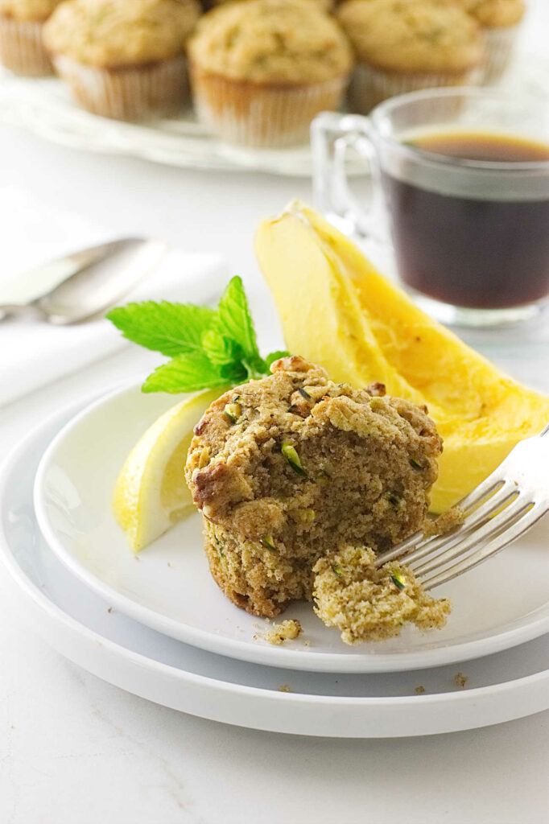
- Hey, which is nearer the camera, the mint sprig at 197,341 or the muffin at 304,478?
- That's the muffin.
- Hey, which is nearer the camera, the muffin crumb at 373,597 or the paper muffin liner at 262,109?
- That's the muffin crumb.
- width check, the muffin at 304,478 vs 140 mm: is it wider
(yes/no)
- No
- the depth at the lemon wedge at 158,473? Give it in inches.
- Approximately 15.5 in.
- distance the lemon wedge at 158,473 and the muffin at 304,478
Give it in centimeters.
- About 5.3 cm, straight-line.
